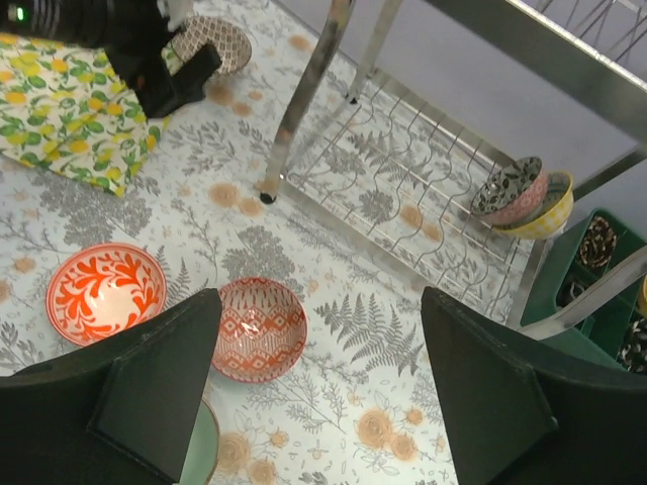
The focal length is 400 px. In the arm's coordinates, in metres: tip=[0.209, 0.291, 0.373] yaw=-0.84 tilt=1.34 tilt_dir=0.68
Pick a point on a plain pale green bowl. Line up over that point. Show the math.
Plain pale green bowl: at (200, 462)
Going straight down, the gripper lands at: (254, 396)
Offset right in the image ≈ -0.049 m
Offset up in the image ≈ -0.066 m
Image right, in the arm's axes = (cos(yaw), sin(yaw)) = (cos(-0.84), sin(-0.84)) = (0.667, -0.745)
Image up, in the arm's axes = (-sin(yaw), cos(yaw)) = (0.745, 0.667)
Move = offset right × image right + offset up × image up = -0.049 × (0.667, -0.745) + (-0.066) × (0.745, 0.667) = (-0.082, -0.008) m
New position = tip + move = (0.209, 0.291) + (-0.082, -0.008) = (0.127, 0.283) m
Length of the move = √((-0.082)² + (-0.008)²) = 0.082 m
Lined up to begin with (within 0.02 m)? 0.082 ≥ 0.02, so no
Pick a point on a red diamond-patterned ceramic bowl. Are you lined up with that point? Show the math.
Red diamond-patterned ceramic bowl: at (264, 322)
Going straight down, the gripper lands at: (254, 396)
Offset right in the image ≈ 0.005 m
Offset up in the image ≈ 0.085 m
Image right, in the arm's axes = (cos(yaw), sin(yaw)) = (cos(-0.84), sin(-0.84)) = (0.667, -0.745)
Image up, in the arm's axes = (-sin(yaw), cos(yaw)) = (0.745, 0.667)
Move = offset right × image right + offset up × image up = 0.005 × (0.667, -0.745) + 0.085 × (0.745, 0.667) = (0.067, 0.053) m
New position = tip + move = (0.209, 0.291) + (0.067, 0.053) = (0.276, 0.344) m
Length of the move = √(0.067² + 0.053²) = 0.085 m
Lined up (within 0.02 m)? 0.085 ≥ 0.02, so no
